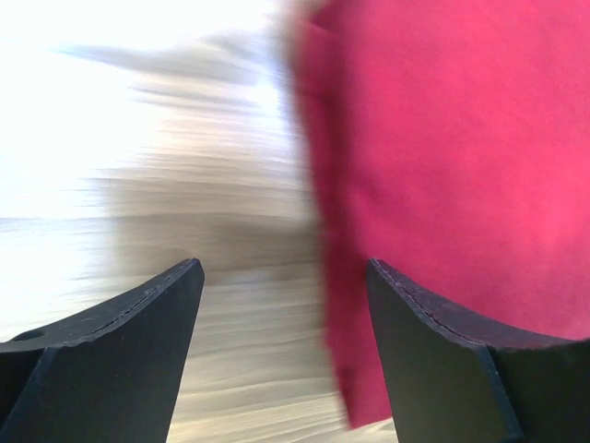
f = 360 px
| remaining stroke from the jaw tips to the red cloth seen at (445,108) (centimetres) | 5 |
| the red cloth sideways correction (centimetres; use signs: + is right) | 7 |
